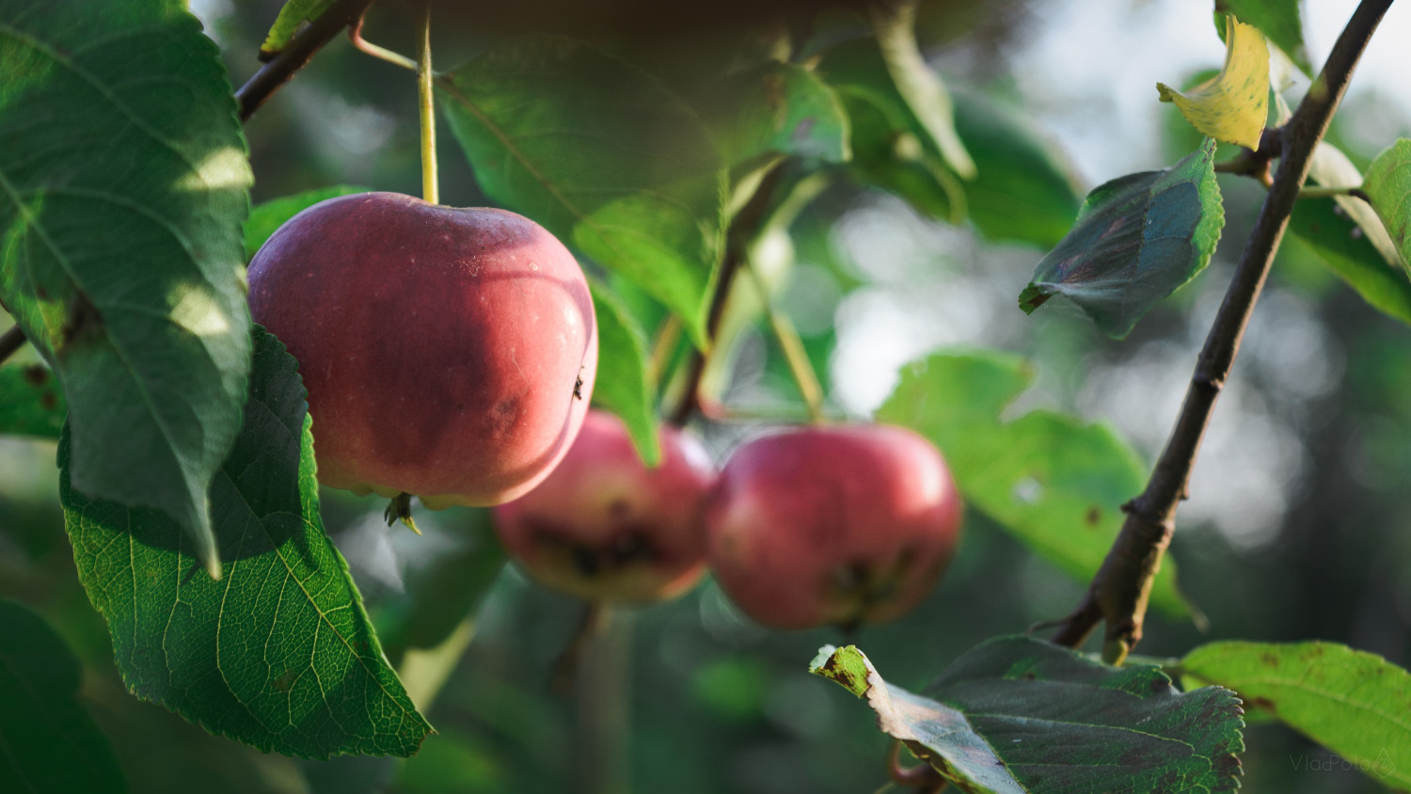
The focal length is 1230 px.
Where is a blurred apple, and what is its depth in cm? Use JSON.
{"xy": [832, 526], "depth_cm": 25.9}
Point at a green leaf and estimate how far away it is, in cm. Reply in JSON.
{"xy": [262, 602], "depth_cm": 14.6}
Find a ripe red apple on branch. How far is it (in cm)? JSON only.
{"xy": [431, 343], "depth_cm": 15.1}
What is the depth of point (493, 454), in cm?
15.7
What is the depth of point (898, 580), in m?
0.266
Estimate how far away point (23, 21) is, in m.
0.132
